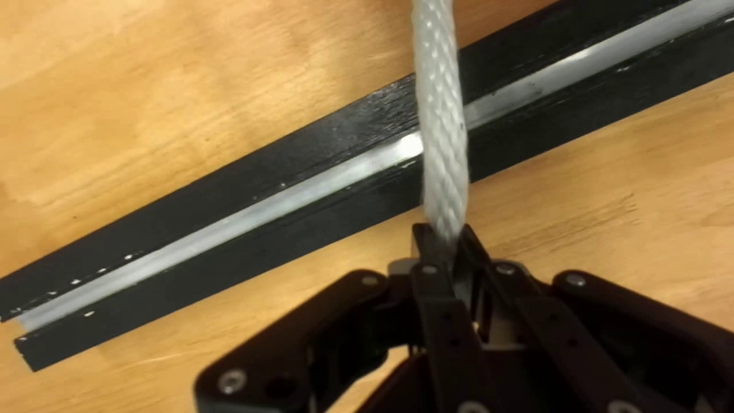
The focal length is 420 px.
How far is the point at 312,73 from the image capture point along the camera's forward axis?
283mm

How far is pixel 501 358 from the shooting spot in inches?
3.65

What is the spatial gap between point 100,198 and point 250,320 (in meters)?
0.148

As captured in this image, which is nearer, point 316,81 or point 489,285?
point 489,285

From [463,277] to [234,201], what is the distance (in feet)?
0.504

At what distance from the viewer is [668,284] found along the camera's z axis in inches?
11.18

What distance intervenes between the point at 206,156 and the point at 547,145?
228mm

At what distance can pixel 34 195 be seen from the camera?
329mm

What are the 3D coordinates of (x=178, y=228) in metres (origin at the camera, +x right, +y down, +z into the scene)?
(-0.117, 0.012, 0.258)

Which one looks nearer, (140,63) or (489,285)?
(489,285)

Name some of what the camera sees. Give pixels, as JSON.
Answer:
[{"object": "rope", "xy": [441, 115]}]

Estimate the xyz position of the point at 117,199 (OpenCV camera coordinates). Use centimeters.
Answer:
(-19.1, -0.7, 32.1)

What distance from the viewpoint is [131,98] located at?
0.993ft

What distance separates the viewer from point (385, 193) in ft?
0.778

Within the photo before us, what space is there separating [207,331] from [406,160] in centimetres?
22.1

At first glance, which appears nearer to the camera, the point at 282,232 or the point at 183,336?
the point at 282,232

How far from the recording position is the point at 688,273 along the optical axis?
281mm

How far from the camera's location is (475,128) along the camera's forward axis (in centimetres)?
22.6
